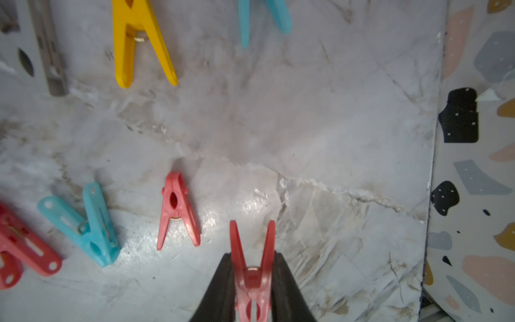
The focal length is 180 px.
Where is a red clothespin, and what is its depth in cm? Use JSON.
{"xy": [260, 280], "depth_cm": 8.2}
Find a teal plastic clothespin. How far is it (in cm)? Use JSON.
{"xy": [92, 231], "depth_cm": 11.7}
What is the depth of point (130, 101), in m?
0.111
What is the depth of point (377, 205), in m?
0.174
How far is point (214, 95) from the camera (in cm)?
11.9
